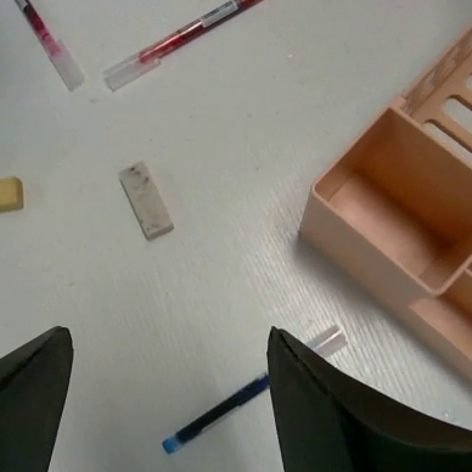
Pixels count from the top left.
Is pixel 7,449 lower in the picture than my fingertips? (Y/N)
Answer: Y.
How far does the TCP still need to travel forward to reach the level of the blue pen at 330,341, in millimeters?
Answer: Close to 92 millimeters.
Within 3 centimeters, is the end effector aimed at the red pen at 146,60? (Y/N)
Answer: N
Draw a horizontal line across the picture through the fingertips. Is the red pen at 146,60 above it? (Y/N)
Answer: Y.
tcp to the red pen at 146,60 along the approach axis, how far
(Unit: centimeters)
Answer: Still 28.7 centimeters.
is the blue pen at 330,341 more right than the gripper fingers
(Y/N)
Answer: Y
